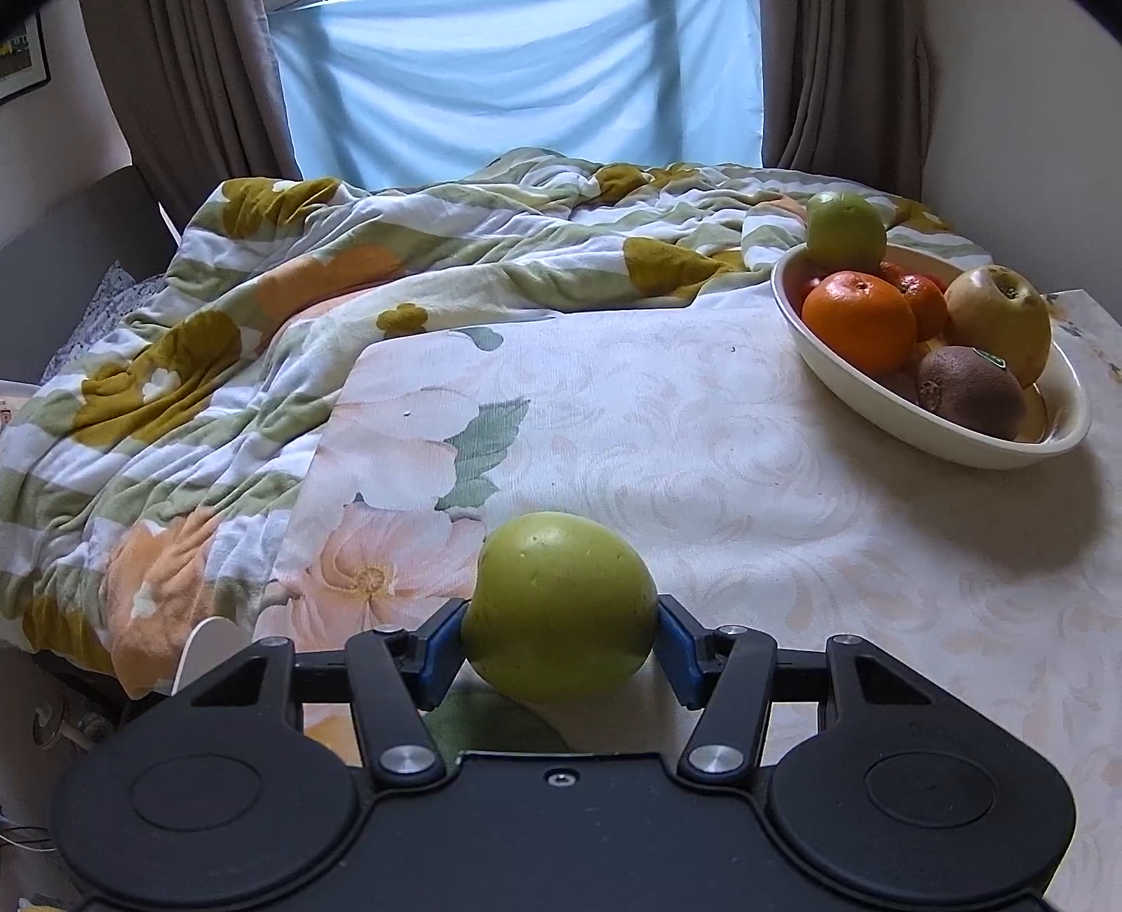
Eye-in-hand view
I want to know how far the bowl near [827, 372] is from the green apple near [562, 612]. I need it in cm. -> It comes to 17 centimeters.
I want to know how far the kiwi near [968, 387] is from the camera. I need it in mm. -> 164 millimeters.
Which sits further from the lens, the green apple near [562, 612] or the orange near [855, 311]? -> the orange
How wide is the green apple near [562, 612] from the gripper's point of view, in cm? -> About 5 centimeters across.
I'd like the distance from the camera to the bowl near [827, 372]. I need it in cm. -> 20 centimeters, roughly.
